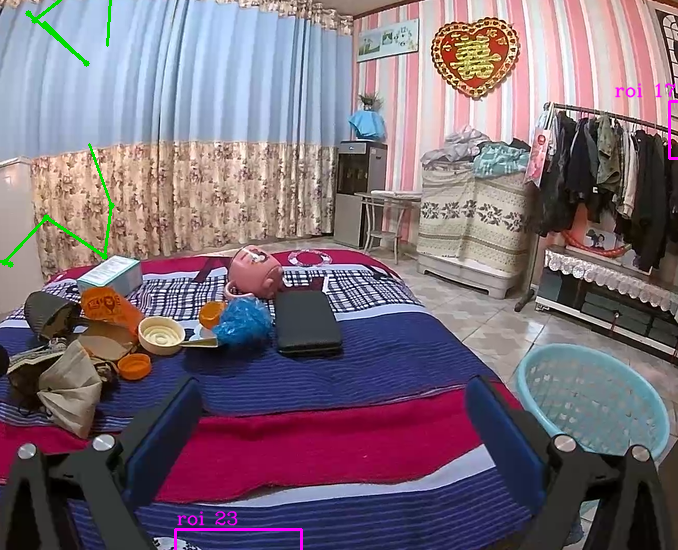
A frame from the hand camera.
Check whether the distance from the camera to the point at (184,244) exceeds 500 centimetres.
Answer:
no
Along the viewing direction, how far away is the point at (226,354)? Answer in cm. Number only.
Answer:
34.4
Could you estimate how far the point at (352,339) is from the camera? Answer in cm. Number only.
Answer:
39.3
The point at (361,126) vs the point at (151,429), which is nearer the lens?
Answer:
point at (151,429)
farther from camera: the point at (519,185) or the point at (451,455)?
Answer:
point at (519,185)
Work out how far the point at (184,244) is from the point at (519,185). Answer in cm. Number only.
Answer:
251.6
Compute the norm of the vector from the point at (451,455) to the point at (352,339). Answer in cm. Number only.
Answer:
20.0
